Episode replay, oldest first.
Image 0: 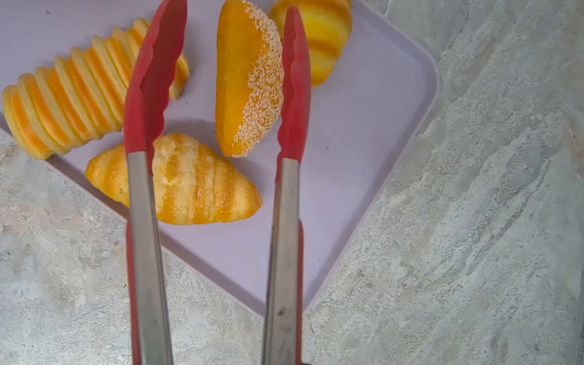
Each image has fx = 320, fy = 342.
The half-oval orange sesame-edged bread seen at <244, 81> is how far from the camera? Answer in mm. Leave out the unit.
231
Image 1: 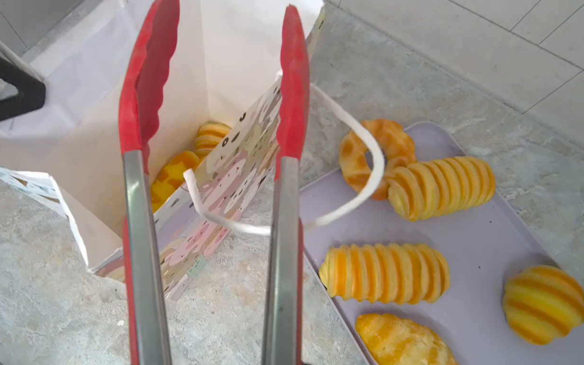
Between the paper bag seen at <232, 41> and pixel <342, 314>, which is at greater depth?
pixel <342, 314>
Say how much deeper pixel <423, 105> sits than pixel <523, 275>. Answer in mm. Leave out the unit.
97
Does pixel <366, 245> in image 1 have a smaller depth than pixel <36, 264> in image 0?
Nope.
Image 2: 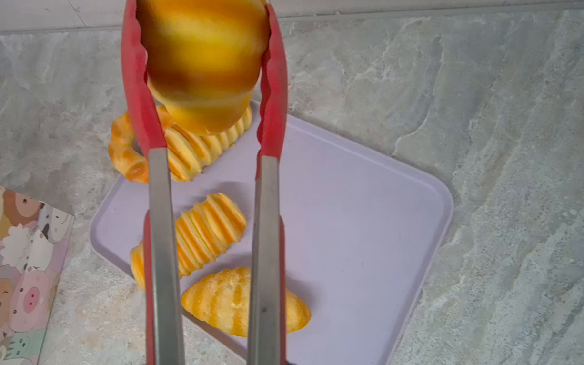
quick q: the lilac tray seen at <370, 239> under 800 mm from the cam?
Yep.
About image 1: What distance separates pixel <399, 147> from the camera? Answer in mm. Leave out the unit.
476
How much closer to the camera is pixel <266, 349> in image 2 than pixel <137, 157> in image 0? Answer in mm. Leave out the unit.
20
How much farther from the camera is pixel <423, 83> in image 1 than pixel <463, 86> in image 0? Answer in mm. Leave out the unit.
208
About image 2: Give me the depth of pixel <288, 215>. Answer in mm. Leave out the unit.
399
